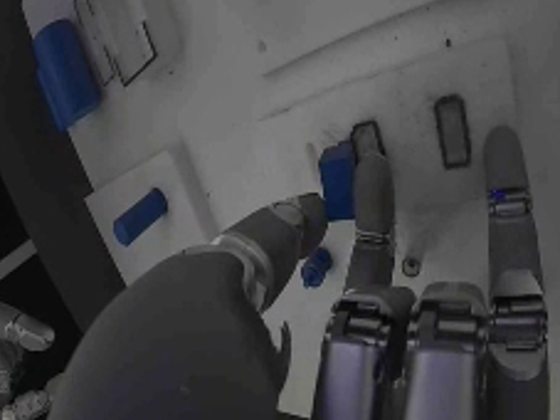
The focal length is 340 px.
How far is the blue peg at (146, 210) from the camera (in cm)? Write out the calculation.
Physical size ≈ 3.9 cm
Opposite edges: (117, 237), (163, 196)
Apparent size = √((163 - 117)² + (237 - 196)²) = 62 px
Depth = focal length × physical size / apparent size = 340 × 3.9 / 62 = 21.4 cm
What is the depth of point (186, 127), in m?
0.201
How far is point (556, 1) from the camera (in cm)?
8.6
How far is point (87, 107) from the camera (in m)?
0.214
